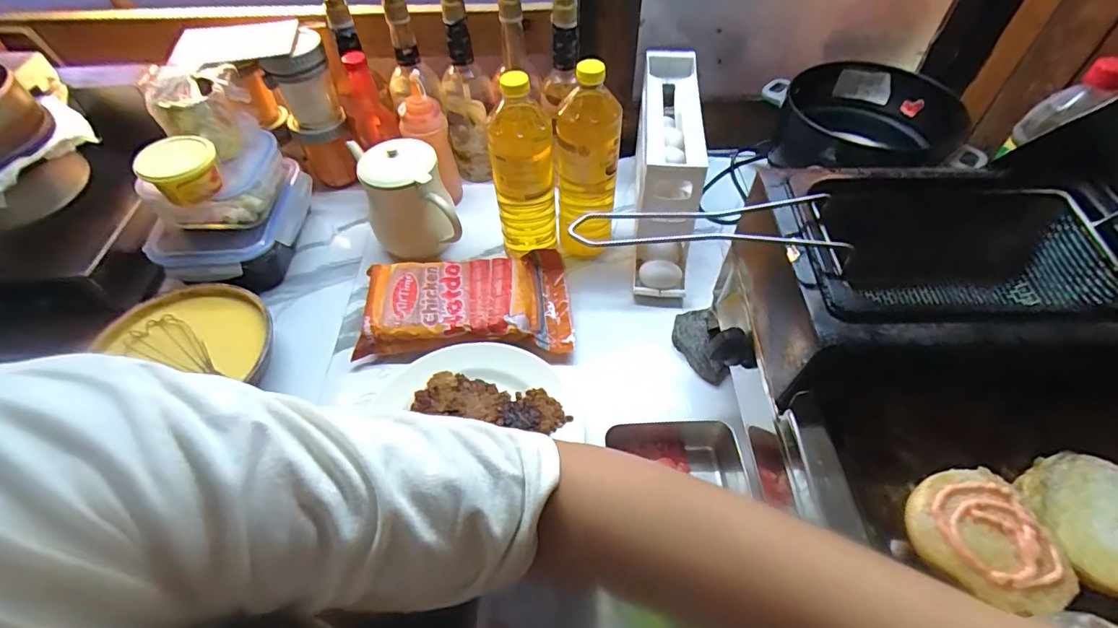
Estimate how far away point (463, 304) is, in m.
0.640
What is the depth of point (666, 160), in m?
0.672
